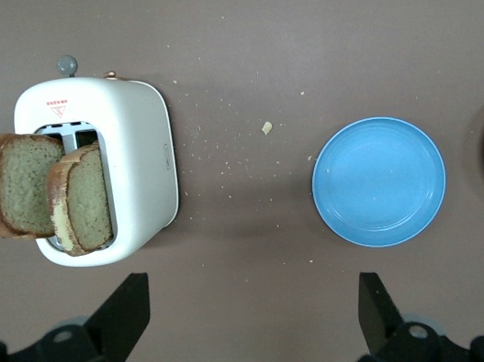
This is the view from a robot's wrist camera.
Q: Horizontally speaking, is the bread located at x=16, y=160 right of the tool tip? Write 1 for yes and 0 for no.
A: 0
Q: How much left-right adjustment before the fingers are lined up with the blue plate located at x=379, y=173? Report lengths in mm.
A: right 167
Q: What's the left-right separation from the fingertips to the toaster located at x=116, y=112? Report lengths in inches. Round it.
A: left 7
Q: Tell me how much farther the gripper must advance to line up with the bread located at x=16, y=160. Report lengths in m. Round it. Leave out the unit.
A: 0.18
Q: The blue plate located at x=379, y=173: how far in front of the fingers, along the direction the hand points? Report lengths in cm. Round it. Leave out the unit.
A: 39
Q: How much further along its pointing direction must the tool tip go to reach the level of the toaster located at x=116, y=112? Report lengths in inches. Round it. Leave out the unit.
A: 10
